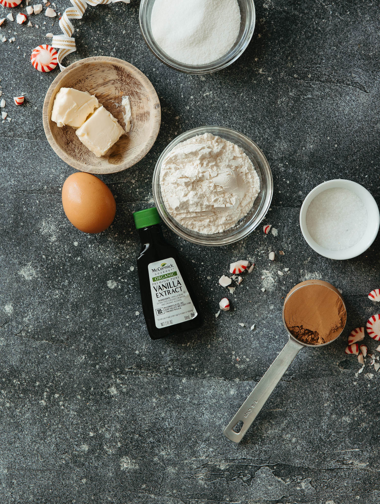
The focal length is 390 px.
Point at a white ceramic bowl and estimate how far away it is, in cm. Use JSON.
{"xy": [368, 231], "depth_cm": 33.5}
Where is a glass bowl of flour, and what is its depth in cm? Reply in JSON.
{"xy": [224, 190], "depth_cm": 33.0}
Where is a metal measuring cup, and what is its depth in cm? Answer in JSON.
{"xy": [273, 372], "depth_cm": 34.8}
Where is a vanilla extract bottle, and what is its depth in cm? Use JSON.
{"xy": [163, 281], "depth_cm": 34.8}
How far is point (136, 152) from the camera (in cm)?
34.8
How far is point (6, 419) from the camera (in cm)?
37.6
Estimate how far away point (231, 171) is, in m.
0.331
